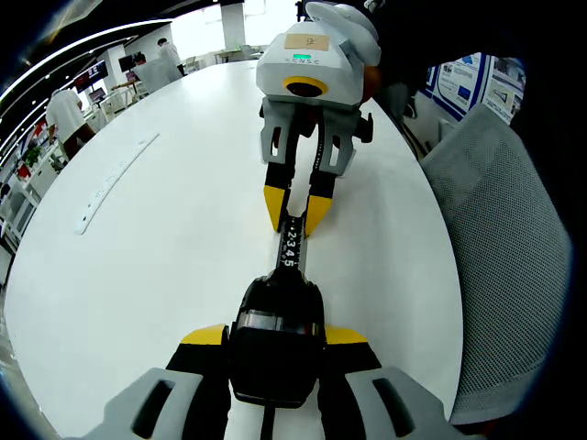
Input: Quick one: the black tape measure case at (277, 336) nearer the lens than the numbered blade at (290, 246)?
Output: Yep
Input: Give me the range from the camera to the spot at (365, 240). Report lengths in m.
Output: 0.198 meters
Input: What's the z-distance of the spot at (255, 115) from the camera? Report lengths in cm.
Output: 36.8 centimeters
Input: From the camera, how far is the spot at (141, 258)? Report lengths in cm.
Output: 18.4 centimeters
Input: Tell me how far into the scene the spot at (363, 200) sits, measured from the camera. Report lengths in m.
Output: 0.230 meters
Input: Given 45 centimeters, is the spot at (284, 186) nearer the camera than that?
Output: Yep
